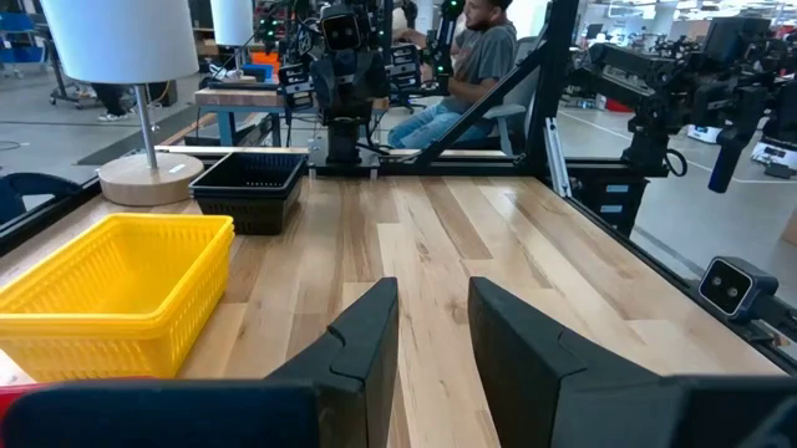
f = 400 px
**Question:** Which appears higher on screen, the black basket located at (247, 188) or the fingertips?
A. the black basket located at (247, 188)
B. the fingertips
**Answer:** A

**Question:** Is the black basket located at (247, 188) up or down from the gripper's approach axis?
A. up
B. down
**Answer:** B

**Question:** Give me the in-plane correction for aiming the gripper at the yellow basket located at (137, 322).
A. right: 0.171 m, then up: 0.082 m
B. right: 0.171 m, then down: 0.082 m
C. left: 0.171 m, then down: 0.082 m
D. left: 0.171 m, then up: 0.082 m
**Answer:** C

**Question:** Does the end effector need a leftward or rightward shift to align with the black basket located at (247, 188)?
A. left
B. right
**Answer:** A

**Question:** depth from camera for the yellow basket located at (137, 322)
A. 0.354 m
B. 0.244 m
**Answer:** B

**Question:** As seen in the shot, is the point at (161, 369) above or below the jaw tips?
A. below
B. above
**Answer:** A

